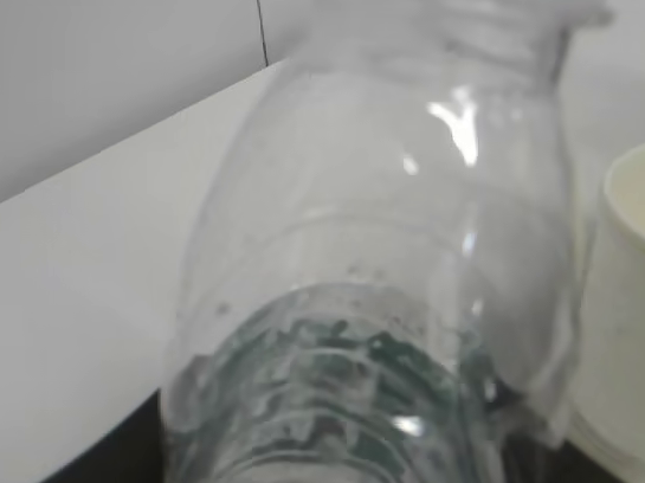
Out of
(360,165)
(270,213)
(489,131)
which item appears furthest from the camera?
(489,131)

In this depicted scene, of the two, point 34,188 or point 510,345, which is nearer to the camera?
point 510,345

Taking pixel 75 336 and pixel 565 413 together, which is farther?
pixel 75 336

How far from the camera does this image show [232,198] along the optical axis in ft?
1.14

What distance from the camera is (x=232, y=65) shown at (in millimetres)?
474

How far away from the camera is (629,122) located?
39.3 cm

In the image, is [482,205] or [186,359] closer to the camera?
[186,359]

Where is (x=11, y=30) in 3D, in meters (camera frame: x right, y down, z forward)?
(-0.174, -0.119, 0.329)

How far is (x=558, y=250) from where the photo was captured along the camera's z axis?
0.32 metres

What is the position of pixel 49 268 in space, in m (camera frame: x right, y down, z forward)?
(-0.143, 0.014, 0.308)

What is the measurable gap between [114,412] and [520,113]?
34.1 cm

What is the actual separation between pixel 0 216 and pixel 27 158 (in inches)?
1.73

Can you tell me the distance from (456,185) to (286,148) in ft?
0.37

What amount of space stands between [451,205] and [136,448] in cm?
29.2

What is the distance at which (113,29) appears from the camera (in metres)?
0.38

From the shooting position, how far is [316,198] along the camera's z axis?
13.51 inches

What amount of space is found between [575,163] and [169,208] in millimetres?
253

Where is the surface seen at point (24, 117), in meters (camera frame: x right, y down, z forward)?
(-0.180, -0.075, 0.356)

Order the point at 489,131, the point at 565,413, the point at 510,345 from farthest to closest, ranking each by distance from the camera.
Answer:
the point at 489,131
the point at 510,345
the point at 565,413

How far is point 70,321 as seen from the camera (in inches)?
10.96

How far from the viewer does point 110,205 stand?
348 millimetres

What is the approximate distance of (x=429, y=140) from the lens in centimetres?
40.3

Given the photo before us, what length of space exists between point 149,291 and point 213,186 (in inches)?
3.54
